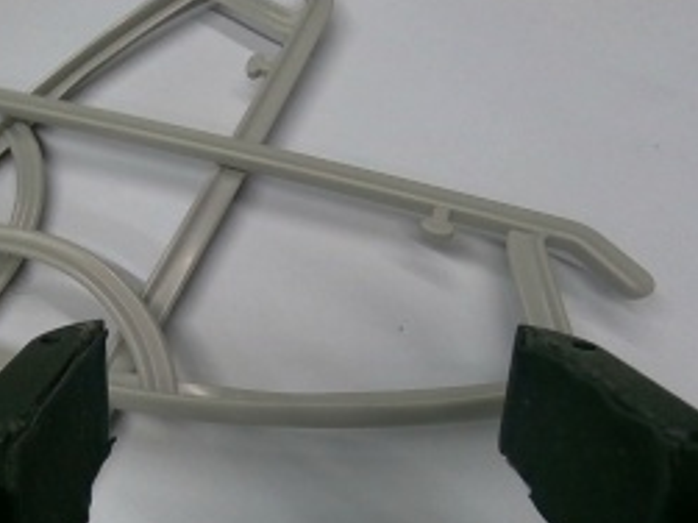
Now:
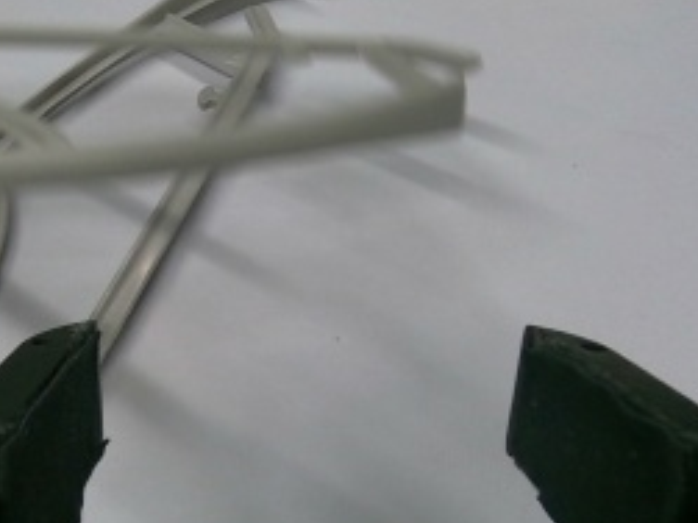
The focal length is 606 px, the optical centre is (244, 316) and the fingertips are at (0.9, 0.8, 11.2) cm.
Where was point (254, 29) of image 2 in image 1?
out of view
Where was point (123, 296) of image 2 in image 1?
[171, 277]
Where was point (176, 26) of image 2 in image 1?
out of view
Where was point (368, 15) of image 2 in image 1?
out of view
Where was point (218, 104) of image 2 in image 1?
[268, 73]
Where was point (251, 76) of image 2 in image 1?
[304, 43]
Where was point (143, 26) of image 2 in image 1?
out of view
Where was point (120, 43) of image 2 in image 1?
[155, 8]
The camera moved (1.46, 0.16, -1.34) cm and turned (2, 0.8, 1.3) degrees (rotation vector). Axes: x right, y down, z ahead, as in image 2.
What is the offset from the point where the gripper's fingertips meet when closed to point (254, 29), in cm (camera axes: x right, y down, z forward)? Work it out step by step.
In image 1: out of view, so can't triangulate
Estimated depth ≈ 26.9 cm
Right of the camera = (x - centre x) · depth / focal length = (254 - 244) · 26.9 / 606 = 0.4 cm
Down from the camera = (y - centre y) · depth / focal length = (29 - 316) · 26.9 / 606 = -12.7 cm
From the fingertips = (right, down, depth) - fingertips = (0.4, -12.7, 26.9) - (0.9, 0.8, 11.2) = (-0.5, -13.5, 15.7) cm
Would the fingertips close on that exact spot? no
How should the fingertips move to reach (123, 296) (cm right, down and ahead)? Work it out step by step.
In image 1: (171, 277)
Lens distortion: small
With the camera's turn undone = (171, 277) rotated by (-2, -0.8, -1.3) degrees = (162, 300)
Parallax in x = 162 - 123 = 39 px
Pixels from centre = 162 - 244 = -82 px
Depth = (focal length · move right - pixels from centre · move ahead) / parallax = (606 · 1.46 - (-82) · (-1.34)) / 39 = (884.76 - 109.88) / 39 = 774.88 / 39 = 19.9 cm
Right of the camera = (x - centre x) · depth / focal length = (123 - 244) · 19.9 / 606 = -4.0 cm
Down from the camera = (y - centre y) · depth / focal length = (296 - 316) · 19.9 / 606 = -0.7 cm
From the fingertips = (right, down, depth) - fingertips = (-4.0, -0.7, 19.9) - (0.9, 0.8, 11.2) = (-4.9, -1.5, 8.7) cm
Would the fingertips close on that exact spot? no
